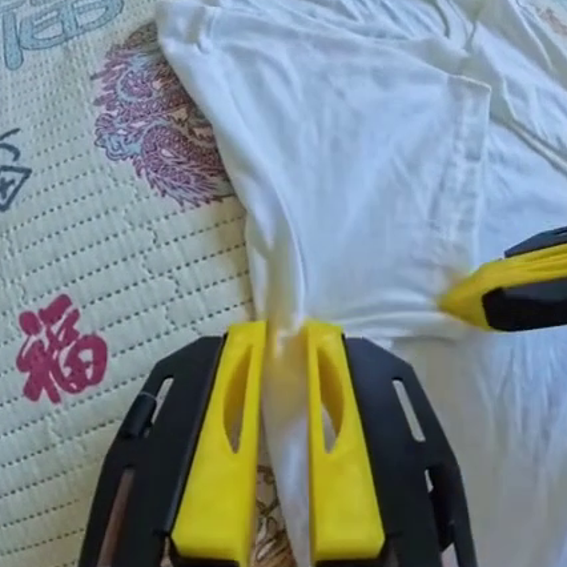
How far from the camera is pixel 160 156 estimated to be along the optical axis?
233mm

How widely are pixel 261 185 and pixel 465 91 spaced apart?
0.742ft

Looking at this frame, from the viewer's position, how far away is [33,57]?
25.7 centimetres

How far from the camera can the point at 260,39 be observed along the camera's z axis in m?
0.280

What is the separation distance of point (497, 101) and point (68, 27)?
40.8 cm

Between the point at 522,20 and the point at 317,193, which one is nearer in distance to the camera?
the point at 317,193

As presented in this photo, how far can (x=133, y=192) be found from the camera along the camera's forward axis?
22.3 centimetres

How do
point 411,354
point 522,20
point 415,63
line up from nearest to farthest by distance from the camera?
1. point 411,354
2. point 415,63
3. point 522,20

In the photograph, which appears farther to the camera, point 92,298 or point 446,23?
point 446,23

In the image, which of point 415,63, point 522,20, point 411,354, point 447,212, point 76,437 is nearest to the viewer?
point 76,437

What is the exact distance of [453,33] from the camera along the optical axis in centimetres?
32.5

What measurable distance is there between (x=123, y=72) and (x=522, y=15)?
51.5cm

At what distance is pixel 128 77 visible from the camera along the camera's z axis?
0.827 feet

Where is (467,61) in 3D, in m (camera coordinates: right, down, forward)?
(0.182, -0.225, 0.313)

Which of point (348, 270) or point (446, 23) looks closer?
point (348, 270)

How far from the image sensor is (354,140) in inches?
10.16

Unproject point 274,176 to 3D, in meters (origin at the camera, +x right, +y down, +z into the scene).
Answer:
(-0.006, -0.069, 0.236)

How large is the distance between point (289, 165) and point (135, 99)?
12.6 cm

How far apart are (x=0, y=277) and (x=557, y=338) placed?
381 millimetres

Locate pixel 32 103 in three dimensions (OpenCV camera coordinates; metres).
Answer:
(-0.198, -0.147, 0.240)

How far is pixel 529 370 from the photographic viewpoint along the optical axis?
21.4cm

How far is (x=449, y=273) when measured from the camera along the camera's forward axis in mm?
235

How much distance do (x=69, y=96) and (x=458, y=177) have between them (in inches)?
11.93
